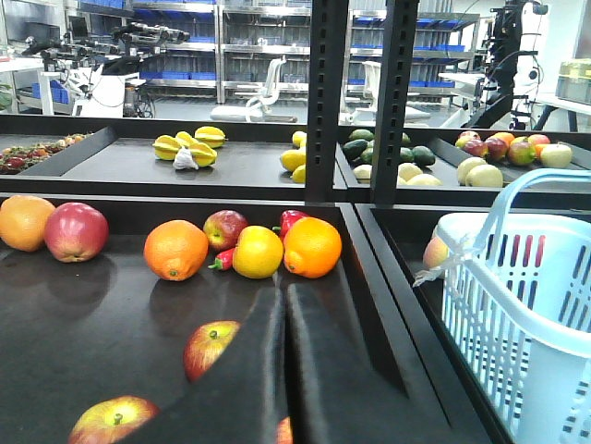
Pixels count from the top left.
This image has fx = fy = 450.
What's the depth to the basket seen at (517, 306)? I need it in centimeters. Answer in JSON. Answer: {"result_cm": 38.6}
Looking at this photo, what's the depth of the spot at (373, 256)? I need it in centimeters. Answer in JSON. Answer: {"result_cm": 65.7}
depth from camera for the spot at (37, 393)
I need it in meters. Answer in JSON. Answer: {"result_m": 0.476}
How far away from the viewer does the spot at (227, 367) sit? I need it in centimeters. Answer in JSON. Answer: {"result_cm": 7.6}
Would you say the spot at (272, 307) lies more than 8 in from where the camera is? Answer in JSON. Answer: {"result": false}
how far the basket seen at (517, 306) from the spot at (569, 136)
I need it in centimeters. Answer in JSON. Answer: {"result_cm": 149.0}
